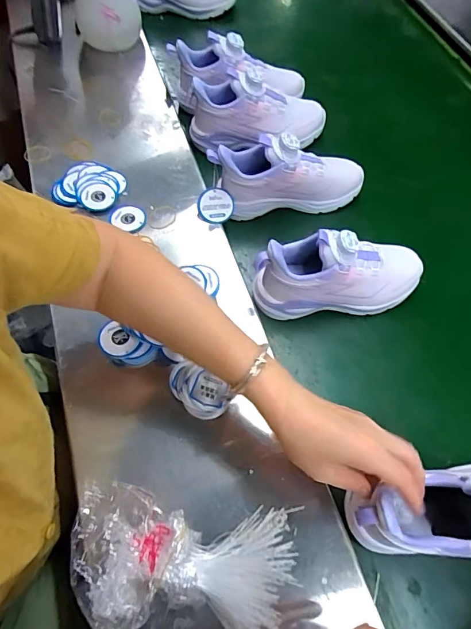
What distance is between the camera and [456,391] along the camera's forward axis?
0.49m

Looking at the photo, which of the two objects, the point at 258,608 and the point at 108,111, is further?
the point at 108,111

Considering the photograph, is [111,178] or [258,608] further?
[111,178]

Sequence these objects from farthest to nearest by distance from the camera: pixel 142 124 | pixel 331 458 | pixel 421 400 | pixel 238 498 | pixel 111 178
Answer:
pixel 142 124 > pixel 111 178 > pixel 421 400 > pixel 238 498 > pixel 331 458

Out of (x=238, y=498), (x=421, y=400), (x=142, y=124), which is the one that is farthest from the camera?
(x=142, y=124)

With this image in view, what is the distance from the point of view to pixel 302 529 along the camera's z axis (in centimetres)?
40.0

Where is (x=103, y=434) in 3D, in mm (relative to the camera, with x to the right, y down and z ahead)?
(-181, 164, 564)

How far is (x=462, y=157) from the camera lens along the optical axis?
69.7 centimetres

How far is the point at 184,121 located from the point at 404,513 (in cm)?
64.4

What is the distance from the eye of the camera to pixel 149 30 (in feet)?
2.67

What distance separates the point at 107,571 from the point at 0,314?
24.0 cm

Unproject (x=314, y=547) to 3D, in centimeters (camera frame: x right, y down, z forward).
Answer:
(7.5, 22.2, 39.5)

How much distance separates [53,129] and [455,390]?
0.68 metres

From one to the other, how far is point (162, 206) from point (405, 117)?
1.528 ft

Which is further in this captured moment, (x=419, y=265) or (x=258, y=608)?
(x=419, y=265)

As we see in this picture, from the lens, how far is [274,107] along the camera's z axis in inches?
24.92

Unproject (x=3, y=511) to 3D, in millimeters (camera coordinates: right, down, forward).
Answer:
(-180, 153, 322)

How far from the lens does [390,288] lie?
52.4 centimetres

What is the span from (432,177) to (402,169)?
51mm

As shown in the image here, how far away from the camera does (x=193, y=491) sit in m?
0.41

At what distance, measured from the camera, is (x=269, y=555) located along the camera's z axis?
38.5 cm

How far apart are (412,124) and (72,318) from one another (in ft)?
2.11

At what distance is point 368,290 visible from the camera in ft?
1.68
